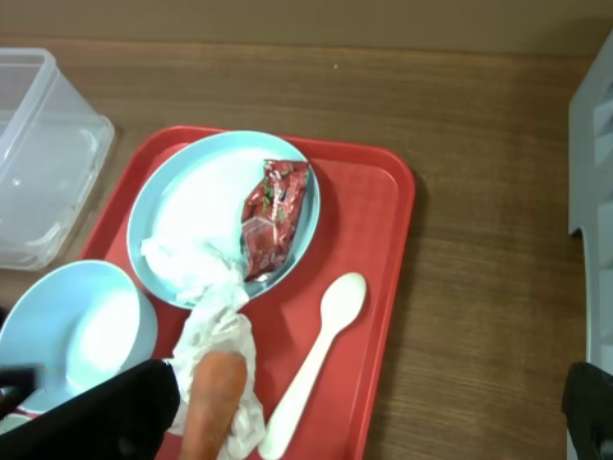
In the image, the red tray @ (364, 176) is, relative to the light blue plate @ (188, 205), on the right.
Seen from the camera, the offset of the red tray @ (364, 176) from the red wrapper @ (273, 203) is 8.3cm right, 2.7cm up and 2.3cm forward.
